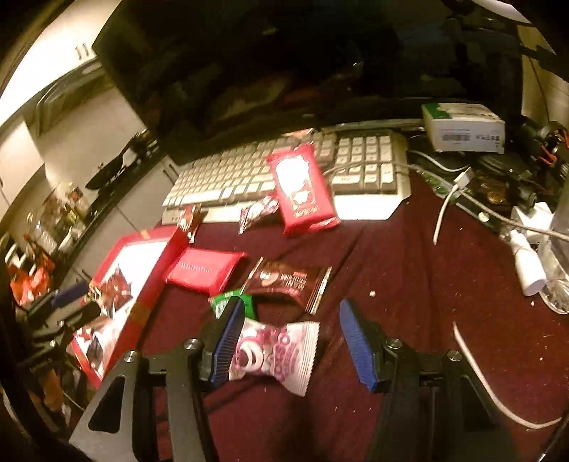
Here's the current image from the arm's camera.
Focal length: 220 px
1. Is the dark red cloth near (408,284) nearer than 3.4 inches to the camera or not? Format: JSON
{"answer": false}
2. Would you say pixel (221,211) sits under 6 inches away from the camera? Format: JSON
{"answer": false}
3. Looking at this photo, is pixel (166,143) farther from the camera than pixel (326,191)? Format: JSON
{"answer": true}
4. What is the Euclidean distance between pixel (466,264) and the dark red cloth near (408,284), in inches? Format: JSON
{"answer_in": 2.2}
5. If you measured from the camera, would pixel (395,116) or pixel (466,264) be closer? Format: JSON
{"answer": "pixel (466,264)"}
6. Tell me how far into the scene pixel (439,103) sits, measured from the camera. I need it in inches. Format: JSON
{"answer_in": 7.6}
